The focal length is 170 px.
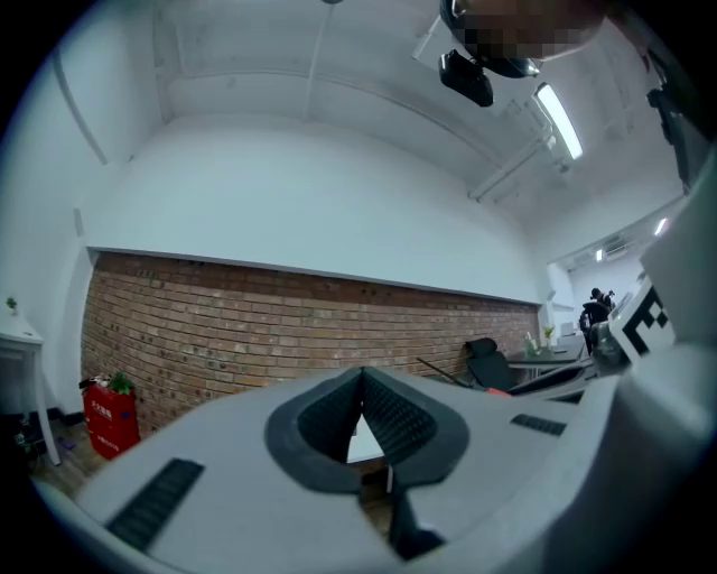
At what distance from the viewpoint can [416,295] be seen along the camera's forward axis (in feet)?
4.06

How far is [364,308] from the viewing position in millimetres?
1075

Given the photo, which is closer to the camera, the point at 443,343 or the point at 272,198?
the point at 272,198

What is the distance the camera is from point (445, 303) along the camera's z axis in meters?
1.32

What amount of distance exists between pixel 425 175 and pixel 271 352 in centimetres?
209.0

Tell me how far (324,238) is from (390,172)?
3.276ft

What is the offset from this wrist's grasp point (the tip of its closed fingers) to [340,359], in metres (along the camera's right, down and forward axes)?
(-0.123, 0.375, 0.828)

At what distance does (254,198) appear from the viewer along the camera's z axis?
0.89 m

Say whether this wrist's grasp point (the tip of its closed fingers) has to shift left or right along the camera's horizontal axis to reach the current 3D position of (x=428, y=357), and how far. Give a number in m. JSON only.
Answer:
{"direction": "right", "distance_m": 0.494}

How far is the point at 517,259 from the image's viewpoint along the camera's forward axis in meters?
1.88

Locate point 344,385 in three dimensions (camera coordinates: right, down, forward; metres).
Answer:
(-0.008, 0.056, 0.087)

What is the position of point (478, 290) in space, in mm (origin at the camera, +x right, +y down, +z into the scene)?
(1071, 44, 1338)

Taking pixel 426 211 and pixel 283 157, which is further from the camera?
pixel 426 211

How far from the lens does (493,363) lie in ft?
3.64

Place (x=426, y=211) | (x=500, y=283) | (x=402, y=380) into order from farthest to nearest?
(x=500, y=283), (x=426, y=211), (x=402, y=380)

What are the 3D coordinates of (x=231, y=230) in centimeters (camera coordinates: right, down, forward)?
(-72.0, -31.3, 79.2)

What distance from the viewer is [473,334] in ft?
4.42

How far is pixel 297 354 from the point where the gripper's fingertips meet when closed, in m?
0.90

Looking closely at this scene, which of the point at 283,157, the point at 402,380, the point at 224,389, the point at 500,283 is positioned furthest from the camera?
the point at 500,283

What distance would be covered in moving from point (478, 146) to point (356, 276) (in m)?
2.24

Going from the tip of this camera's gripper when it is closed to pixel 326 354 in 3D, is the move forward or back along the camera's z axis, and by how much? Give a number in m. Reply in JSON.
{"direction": "forward", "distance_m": 0.812}

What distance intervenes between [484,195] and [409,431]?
272.2cm

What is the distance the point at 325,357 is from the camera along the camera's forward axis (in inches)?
36.05

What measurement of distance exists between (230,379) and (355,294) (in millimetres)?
889

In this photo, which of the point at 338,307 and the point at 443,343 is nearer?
the point at 338,307

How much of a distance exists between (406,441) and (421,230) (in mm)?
1403

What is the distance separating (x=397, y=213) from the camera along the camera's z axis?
1.23 m
